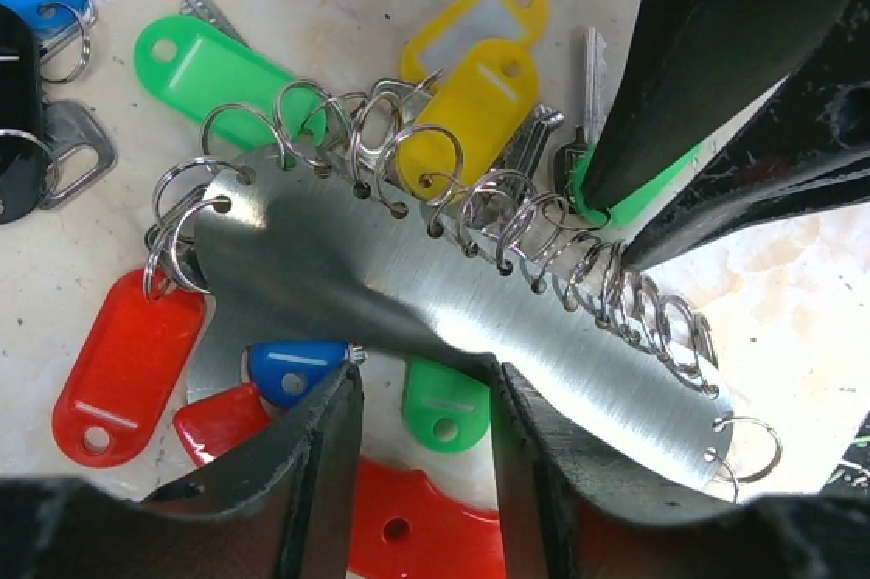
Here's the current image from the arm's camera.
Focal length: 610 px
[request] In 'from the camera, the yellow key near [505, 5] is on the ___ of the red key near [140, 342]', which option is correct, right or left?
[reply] Right.
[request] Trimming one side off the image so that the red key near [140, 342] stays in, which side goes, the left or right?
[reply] Right.
